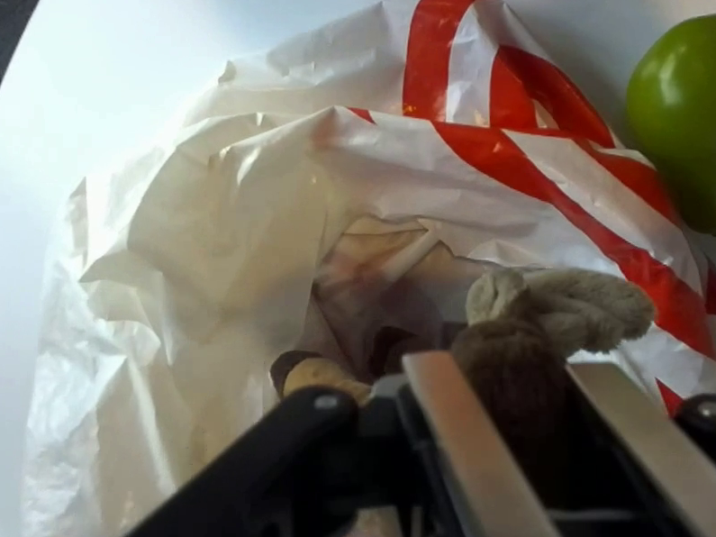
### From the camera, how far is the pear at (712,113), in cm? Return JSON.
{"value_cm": 27.5}

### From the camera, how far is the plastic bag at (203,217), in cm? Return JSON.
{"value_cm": 28.8}

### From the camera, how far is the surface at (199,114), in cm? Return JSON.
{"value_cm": 31.8}

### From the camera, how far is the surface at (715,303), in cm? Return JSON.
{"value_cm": 28.4}

